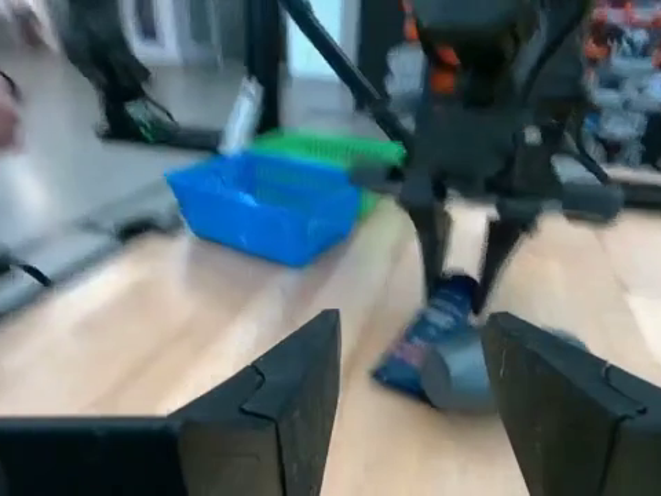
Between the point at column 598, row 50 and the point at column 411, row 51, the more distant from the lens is the point at column 411, row 51.
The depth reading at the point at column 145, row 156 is 0.62 meters.
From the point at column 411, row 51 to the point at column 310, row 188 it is 2.13 meters.
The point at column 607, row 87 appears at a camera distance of 1.72 meters.
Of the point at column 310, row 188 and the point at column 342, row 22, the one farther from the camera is the point at column 342, row 22.
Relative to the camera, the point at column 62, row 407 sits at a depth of 0.24 meters.
